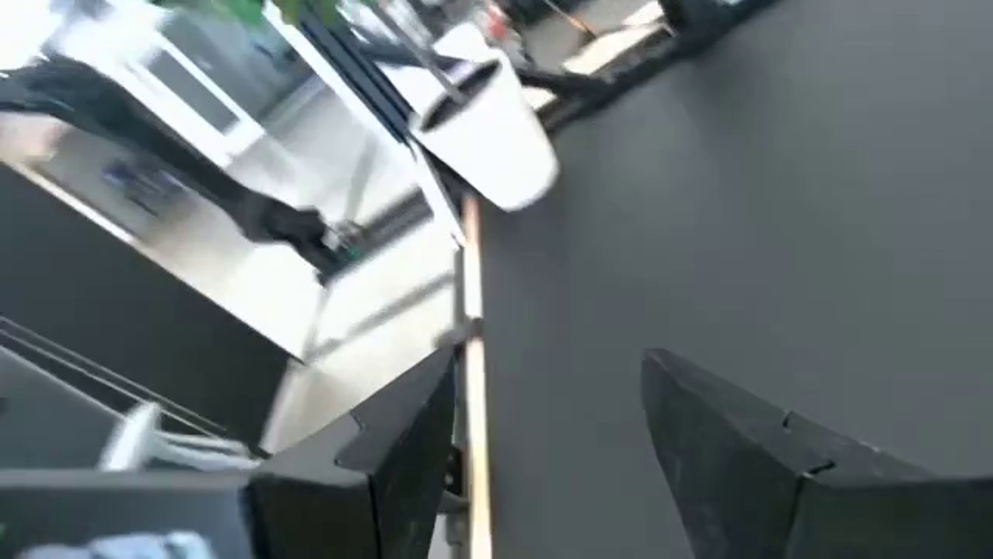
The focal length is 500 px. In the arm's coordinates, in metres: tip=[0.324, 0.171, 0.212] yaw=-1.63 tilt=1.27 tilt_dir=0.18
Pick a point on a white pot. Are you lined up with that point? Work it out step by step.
White pot: pixel (489, 132)
Where the gripper would land if it went straight down: below the image
Offset right in the image ≈ -0.107 m
Offset up in the image ≈ 0.413 m
Image right, in the arm's axes = (cos(yaw), sin(yaw)) = (cos(-1.63), sin(-1.63)) = (-0.059, -0.998)
Image up, in the arm's axes = (-sin(yaw), cos(yaw)) = (0.998, -0.059)
Move = offset right × image right + offset up × image up = -0.107 × (-0.059, -0.998) + 0.413 × (0.998, -0.059) = (0.418, 0.082) m
Target = tip + move = (0.324, 0.171) + (0.418, 0.082) = (0.742, 0.253) m
Length of the move = √(0.418² + 0.082²) = 0.426 m
Lined up (within 0.02 m)? 0.426 ≥ 0.02, so no
